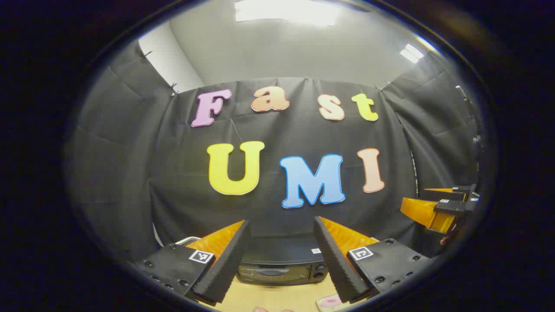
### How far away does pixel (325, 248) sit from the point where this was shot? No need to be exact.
9 centimeters

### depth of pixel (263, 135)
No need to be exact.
82 centimeters

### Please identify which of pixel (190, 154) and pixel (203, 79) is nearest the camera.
pixel (190, 154)

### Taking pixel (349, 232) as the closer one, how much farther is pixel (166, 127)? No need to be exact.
65 centimeters

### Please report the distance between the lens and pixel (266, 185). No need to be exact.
74 centimeters

